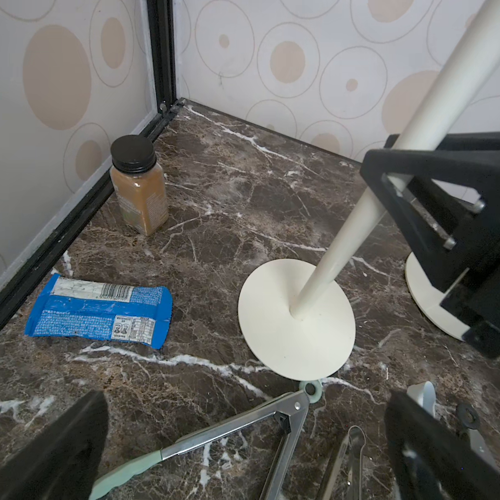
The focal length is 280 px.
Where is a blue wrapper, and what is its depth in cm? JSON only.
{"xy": [100, 311], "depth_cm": 28.3}
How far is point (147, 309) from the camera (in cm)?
29.2
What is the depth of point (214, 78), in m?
0.516
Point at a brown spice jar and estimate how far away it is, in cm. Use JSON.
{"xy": [137, 189], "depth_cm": 29.2}
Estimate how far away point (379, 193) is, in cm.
16.4
